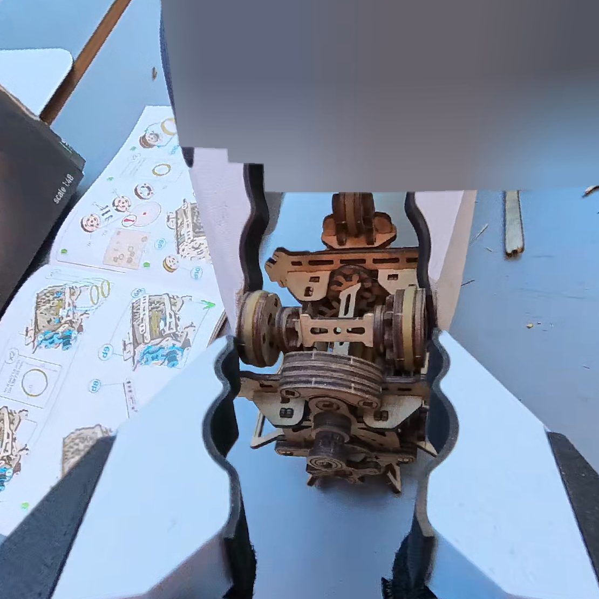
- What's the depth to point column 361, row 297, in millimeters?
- Around 174 mm.
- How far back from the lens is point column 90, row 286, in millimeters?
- That's 283 mm.
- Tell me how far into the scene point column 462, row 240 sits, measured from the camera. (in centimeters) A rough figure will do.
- Maybe 15 cm.
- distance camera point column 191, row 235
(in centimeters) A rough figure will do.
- 29 cm, roughly.
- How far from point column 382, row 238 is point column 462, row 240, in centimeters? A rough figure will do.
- I get 4 cm.
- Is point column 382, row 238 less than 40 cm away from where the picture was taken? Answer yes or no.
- yes
